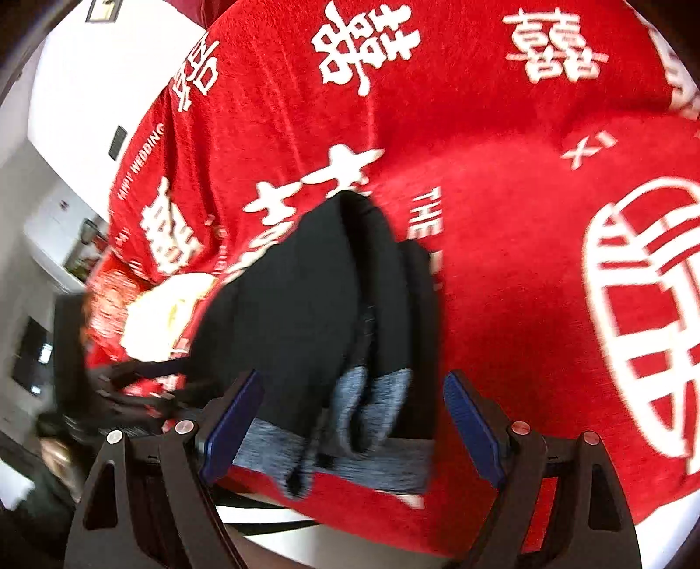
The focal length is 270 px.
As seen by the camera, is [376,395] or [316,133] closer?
[376,395]

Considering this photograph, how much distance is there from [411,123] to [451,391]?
16.15 inches

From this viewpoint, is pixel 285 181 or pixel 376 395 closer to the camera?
pixel 376 395

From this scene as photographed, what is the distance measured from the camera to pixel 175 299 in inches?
24.69

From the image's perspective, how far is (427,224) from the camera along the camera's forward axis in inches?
10.42

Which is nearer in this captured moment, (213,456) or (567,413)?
(213,456)

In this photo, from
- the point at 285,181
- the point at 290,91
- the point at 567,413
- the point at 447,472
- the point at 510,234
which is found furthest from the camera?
the point at 285,181

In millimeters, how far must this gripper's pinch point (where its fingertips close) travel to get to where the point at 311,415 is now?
38

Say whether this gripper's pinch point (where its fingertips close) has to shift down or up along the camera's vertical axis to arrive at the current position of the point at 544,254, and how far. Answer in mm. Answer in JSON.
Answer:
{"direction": "up", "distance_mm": 72}

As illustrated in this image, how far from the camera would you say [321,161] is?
0.450 m

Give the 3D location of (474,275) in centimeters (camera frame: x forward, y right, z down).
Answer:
(19.8, 9.6, -1.9)

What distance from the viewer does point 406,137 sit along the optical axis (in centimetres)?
37.4

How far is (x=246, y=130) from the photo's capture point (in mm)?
452

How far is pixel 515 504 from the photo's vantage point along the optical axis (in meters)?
0.041

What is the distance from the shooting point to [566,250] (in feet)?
0.536

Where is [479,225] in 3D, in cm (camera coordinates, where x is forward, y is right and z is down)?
(22.6, 11.9, -6.9)

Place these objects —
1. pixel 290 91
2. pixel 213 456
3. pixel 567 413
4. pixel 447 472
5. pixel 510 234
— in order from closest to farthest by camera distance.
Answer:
pixel 213 456
pixel 567 413
pixel 447 472
pixel 510 234
pixel 290 91

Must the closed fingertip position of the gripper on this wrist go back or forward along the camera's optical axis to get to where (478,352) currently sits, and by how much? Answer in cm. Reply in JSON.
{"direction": "forward", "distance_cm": 3.5}

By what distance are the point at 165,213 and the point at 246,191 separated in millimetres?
415

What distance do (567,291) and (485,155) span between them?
0.853 feet

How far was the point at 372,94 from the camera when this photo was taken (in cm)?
34.1

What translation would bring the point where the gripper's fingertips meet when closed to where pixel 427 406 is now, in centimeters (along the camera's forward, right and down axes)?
(1.9, 4.4, 2.7)

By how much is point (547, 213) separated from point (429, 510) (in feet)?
0.861

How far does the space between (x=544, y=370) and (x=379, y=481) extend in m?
0.119

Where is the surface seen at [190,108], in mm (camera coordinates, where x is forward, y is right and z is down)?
(454, -400, -473)

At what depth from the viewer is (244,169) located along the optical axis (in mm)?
512

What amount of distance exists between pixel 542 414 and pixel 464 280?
0.384ft
